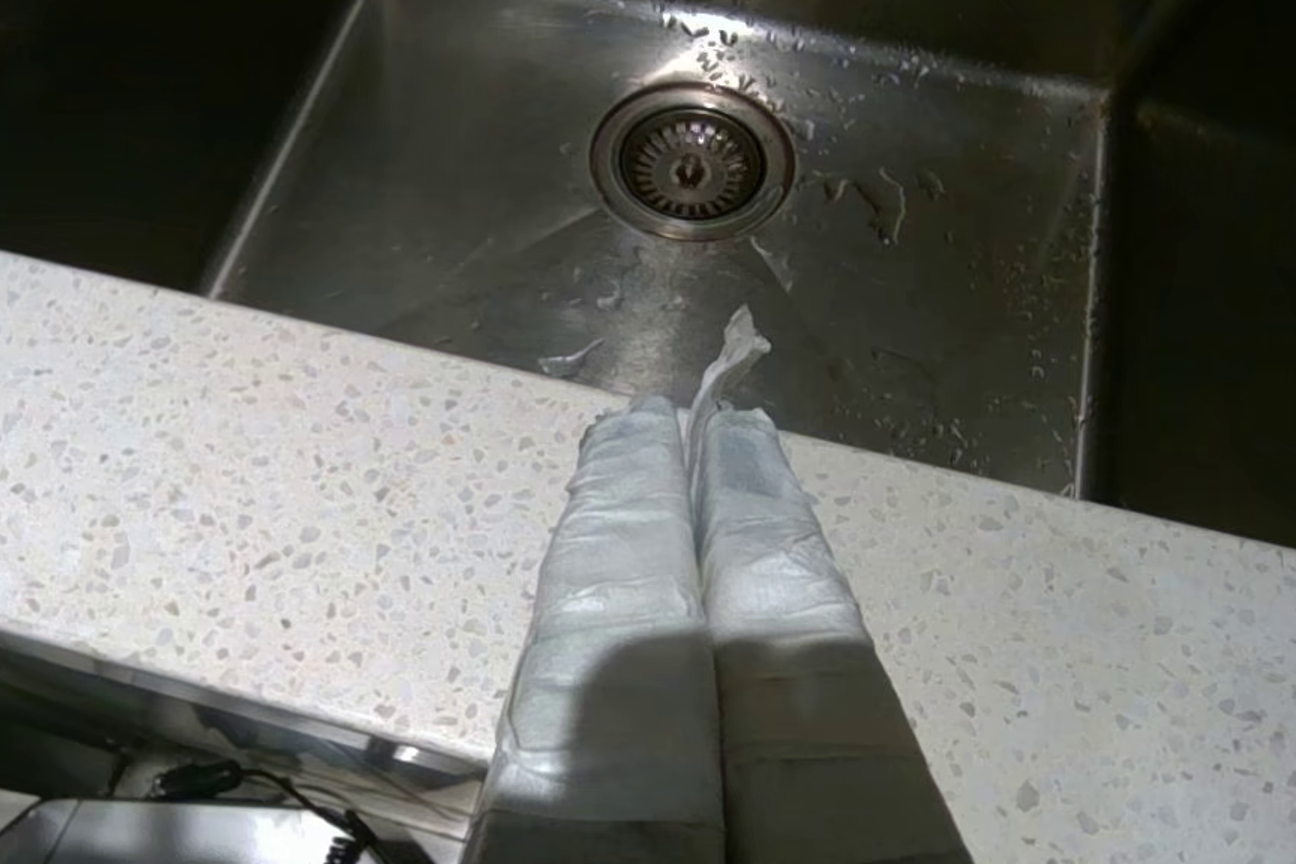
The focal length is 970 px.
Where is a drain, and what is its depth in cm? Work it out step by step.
Pixel: (693, 147)
Edge pixels: (591, 162), (789, 162)
Size in pixels = 789 − 591 = 198 px
Real size ≈ 11.5 cm
Distance from the camera = focal length × real size ÷ size in pixels = 970 × 11.5 ÷ 198 = 56.3 cm
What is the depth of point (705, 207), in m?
0.547
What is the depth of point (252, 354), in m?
0.245
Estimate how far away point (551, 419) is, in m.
0.237
